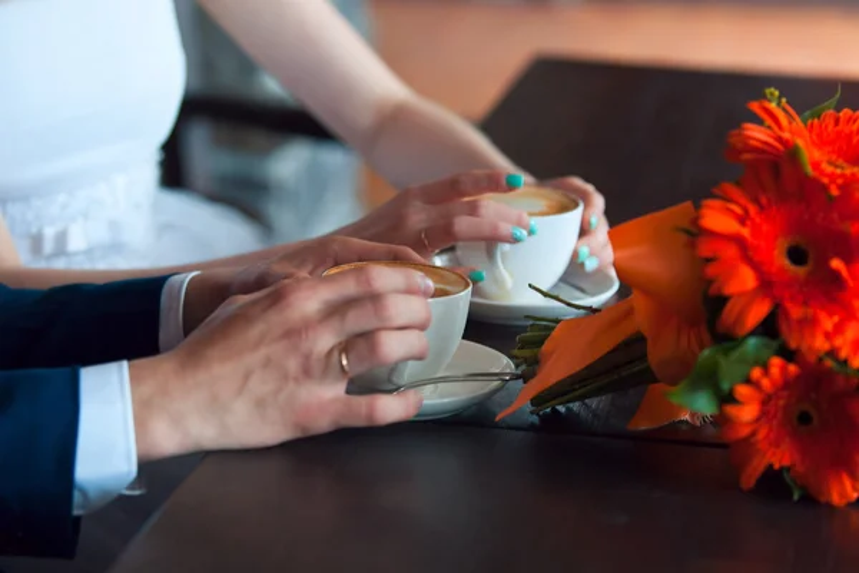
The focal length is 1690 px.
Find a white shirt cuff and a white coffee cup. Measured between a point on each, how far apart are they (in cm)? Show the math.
White shirt cuff: at (103, 437), depth: about 89.8 cm
White coffee cup: at (435, 333), depth: about 95.4 cm
Gap in the image plane: about 18.5 cm
Depth gap = 95.4 - 89.8 = 5.6 cm
Distance = sqrt(gap in the image plane^2 + depth gap^2) = sqrt(18.5^2 + 5.6^2) = 19.3 cm
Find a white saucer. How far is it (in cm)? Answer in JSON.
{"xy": [544, 307], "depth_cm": 111.0}
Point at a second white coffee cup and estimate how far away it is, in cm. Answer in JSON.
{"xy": [530, 251], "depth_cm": 112.2}
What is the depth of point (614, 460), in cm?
91.0
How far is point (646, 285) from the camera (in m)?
0.875
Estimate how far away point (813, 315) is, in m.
0.825
